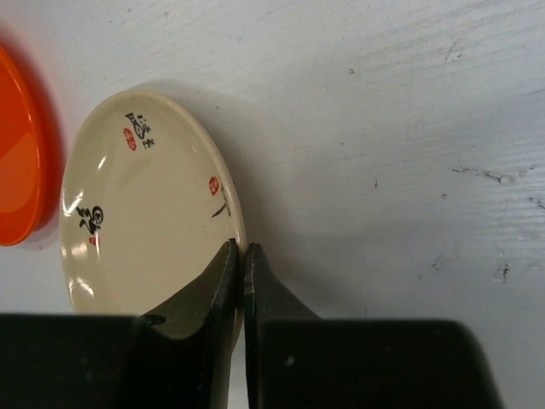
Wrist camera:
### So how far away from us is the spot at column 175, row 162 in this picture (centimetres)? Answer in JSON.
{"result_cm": 18.1}

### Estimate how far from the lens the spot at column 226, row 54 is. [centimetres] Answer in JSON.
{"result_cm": 16.1}

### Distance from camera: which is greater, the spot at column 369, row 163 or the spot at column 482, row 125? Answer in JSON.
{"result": "spot at column 369, row 163"}

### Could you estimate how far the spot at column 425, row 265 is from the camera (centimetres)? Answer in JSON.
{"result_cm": 14.4}

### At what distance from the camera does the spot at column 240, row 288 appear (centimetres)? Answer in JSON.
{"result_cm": 9.6}

